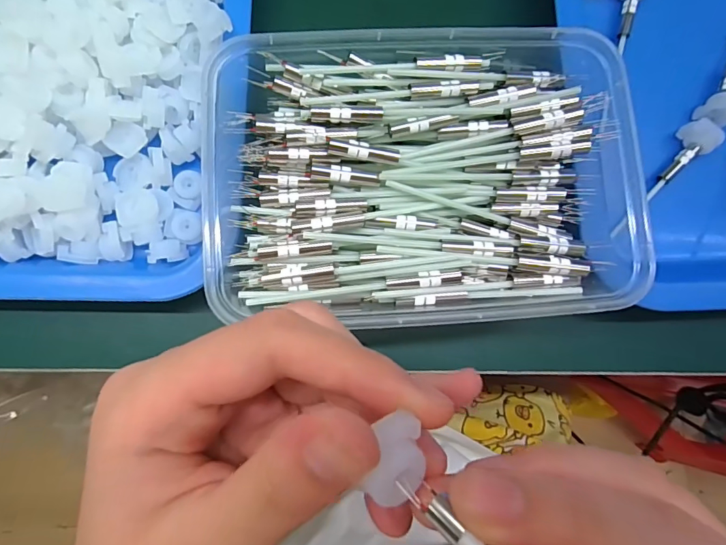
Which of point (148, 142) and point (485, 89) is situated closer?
point (485, 89)

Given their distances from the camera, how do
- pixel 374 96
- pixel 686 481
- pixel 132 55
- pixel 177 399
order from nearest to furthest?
pixel 177 399 < pixel 374 96 < pixel 132 55 < pixel 686 481

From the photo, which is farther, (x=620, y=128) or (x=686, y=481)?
(x=686, y=481)

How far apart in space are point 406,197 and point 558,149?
0.061 metres

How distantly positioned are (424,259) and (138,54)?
0.163m

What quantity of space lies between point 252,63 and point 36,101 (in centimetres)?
10.4

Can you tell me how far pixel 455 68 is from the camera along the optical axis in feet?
0.585

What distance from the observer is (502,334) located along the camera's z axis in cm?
23.5

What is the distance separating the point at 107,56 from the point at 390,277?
16.5 cm

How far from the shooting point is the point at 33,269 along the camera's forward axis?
7.76 inches

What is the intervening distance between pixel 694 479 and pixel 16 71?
1319 millimetres

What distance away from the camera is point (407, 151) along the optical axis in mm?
178

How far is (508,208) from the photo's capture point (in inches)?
7.28

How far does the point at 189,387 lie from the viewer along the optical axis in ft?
0.331

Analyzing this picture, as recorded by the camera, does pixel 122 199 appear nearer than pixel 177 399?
No

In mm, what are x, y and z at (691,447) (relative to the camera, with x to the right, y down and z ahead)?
(609, 323, 869)

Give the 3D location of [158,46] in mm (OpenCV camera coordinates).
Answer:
(-97, -107, 198)

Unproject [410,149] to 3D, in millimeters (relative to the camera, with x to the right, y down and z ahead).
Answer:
(20, -51, 179)

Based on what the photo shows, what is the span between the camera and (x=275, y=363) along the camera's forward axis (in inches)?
3.93

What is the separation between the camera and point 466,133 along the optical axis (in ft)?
0.592

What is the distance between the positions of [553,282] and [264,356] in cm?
12.4

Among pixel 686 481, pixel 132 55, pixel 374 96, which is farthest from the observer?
pixel 686 481

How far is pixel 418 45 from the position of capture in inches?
7.03
